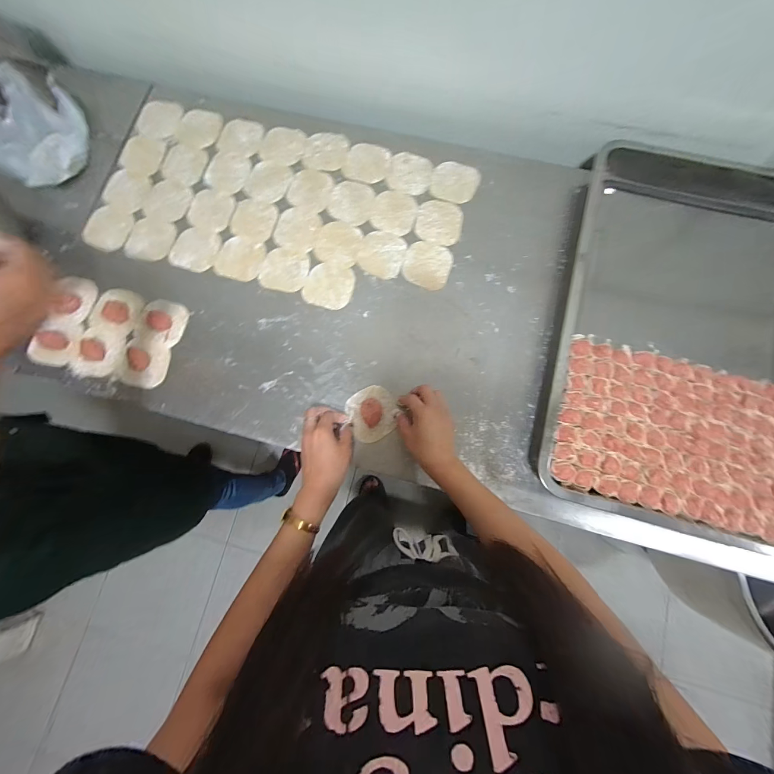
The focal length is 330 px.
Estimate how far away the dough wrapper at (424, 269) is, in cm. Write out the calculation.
Endpoints: (404, 258), (450, 273)
Real span ≈ 8.2 cm
Apparent span = sqrt((450 - 404)^2 + (273 - 258)^2) = 48 px
Depth = focal length * real span / apparent span = 330 * 8.2 / 48 = 56.4 cm
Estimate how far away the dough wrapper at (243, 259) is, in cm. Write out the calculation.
Endpoints: (218, 252), (261, 266)
Real span ≈ 7.8 cm
Apparent span = sqrt((261 - 218)^2 + (266 - 252)^2) = 45 px
Depth = focal length * real span / apparent span = 330 * 7.8 / 45 = 57.2 cm
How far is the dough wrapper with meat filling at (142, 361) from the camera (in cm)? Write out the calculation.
Endpoints: (152, 339), (137, 388)
Real span ≈ 8.4 cm
Apparent span = sqrt((152 - 137)^2 + (388 - 339)^2) = 51 px
Depth = focal length * real span / apparent span = 330 * 8.4 / 51 = 54.4 cm
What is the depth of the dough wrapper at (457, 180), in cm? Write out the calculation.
Endpoints: (431, 176), (477, 189)
Real span ≈ 8.5 cm
Apparent span = sqrt((477 - 431)^2 + (189 - 176)^2) = 48 px
Depth = focal length * real span / apparent span = 330 * 8.5 / 48 = 58.4 cm
